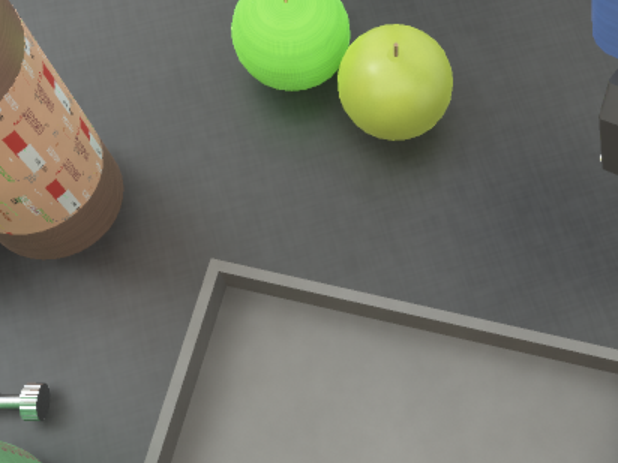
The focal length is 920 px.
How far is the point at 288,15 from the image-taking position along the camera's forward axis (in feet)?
1.628

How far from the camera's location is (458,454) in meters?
0.465

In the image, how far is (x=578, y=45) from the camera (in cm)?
54.5

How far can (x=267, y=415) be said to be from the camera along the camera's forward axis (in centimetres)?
48.1

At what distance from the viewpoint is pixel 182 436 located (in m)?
0.481

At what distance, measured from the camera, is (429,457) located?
0.466 metres

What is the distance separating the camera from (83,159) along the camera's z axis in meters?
0.469

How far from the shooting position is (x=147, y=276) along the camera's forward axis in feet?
1.692

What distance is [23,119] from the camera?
40.6 cm
